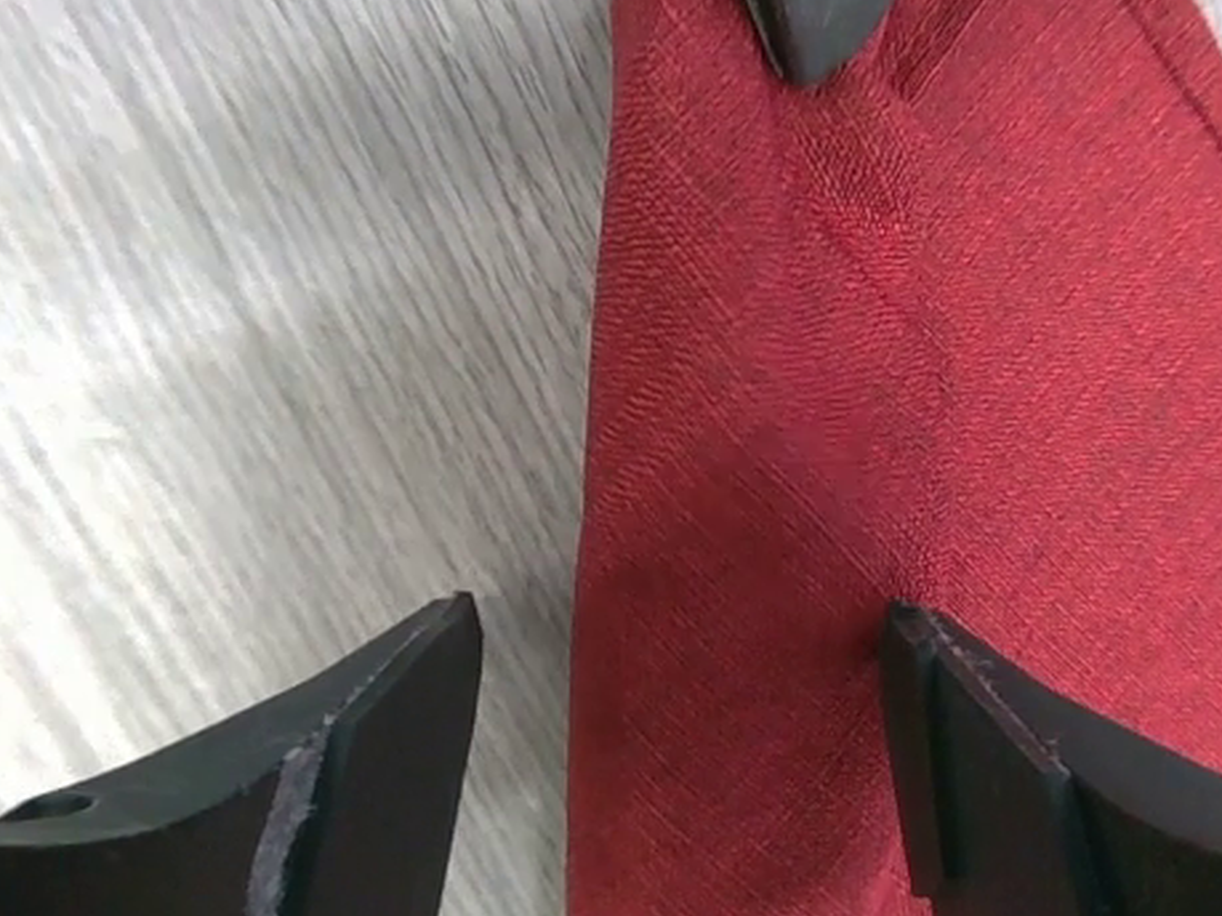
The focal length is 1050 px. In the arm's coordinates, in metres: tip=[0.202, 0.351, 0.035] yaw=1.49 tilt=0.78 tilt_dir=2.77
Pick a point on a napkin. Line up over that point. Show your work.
Napkin: pixel (1044, 406)
Where the gripper would land: (675, 629)
Error right in the picture ≈ 0.069 m
Error up in the picture ≈ 0.033 m
Picture right, in the arm's axes = (cos(yaw), sin(yaw)) = (cos(1.49), sin(1.49)) = (0.081, 0.997)
Picture up, in the arm's axes = (-sin(yaw), cos(yaw)) = (-0.997, 0.081)
Move = error right × picture right + error up × picture up = 0.069 × (0.081, 0.997) + 0.033 × (-0.997, 0.081) = (-0.027, 0.071) m
Target = tip + move = (0.202, 0.351) + (-0.027, 0.071) = (0.175, 0.422) m
Distance to move = √((-0.027)² + 0.071²) = 0.076 m
Lined up before the move (within 0.02 m)? 0.076 ≥ 0.02, so no
